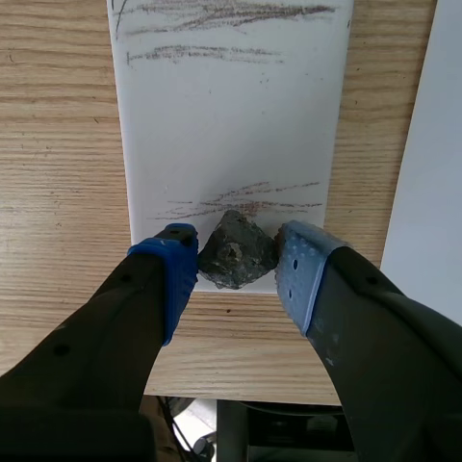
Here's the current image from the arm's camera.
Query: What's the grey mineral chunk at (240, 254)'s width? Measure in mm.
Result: 23
